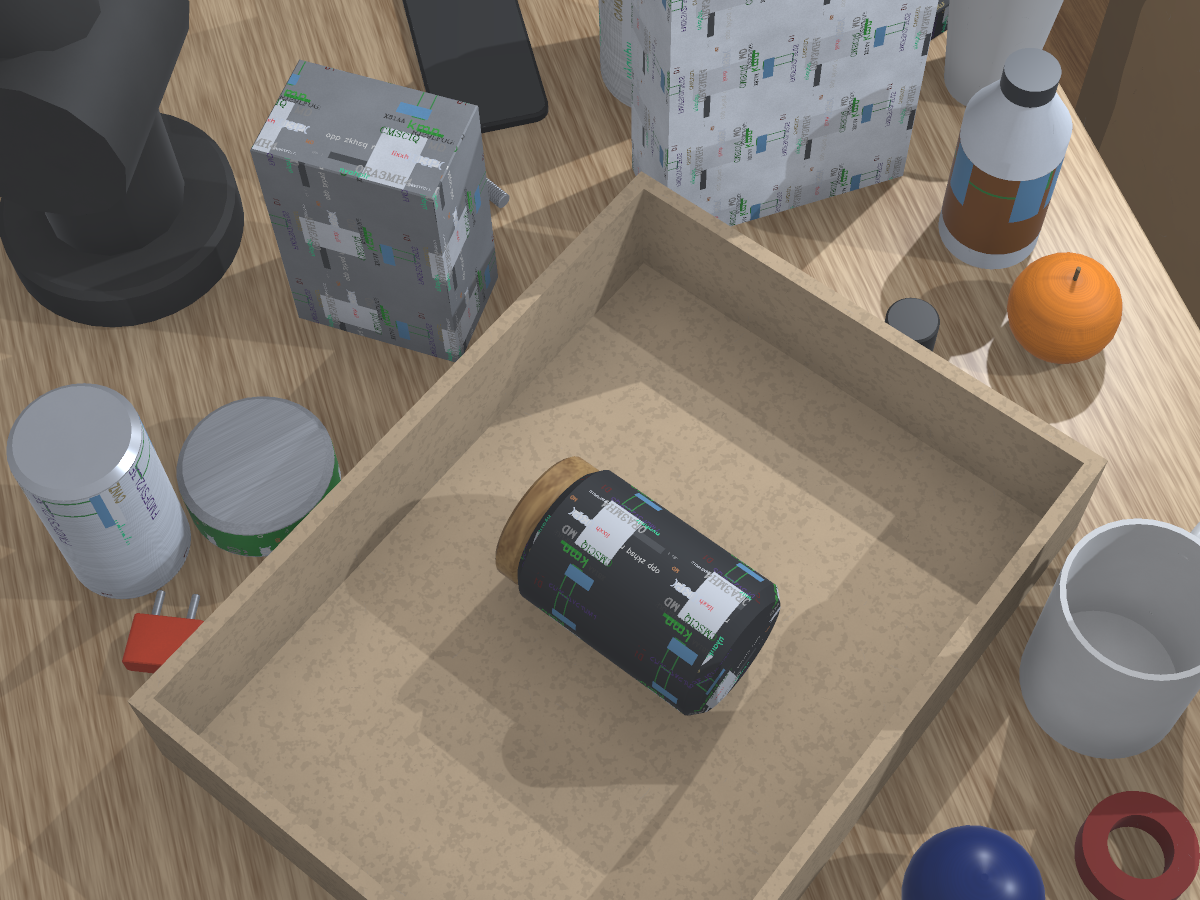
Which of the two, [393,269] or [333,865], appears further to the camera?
[393,269]

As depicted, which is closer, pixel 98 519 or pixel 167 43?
pixel 98 519

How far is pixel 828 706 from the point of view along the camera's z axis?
3.122ft

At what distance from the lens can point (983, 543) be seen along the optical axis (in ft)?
3.265

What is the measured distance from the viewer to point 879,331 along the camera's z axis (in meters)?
0.977

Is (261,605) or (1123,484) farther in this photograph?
(1123,484)

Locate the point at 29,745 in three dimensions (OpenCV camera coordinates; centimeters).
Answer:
(-29.4, 15.2, 95.2)

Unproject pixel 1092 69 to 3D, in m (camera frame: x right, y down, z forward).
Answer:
(0.429, -0.331, 1.608)

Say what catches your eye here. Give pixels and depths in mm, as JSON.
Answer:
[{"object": "charger", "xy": [158, 636], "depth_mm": 966}]

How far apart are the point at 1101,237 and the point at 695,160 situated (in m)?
0.254

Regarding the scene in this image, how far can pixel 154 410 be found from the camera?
41.29 inches

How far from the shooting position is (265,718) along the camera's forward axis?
95.4cm

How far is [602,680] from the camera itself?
0.961 meters

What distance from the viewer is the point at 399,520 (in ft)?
3.302

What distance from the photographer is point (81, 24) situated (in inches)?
36.54

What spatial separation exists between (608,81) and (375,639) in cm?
38.8

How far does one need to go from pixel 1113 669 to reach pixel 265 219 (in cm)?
56.4

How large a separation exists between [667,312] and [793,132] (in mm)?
125
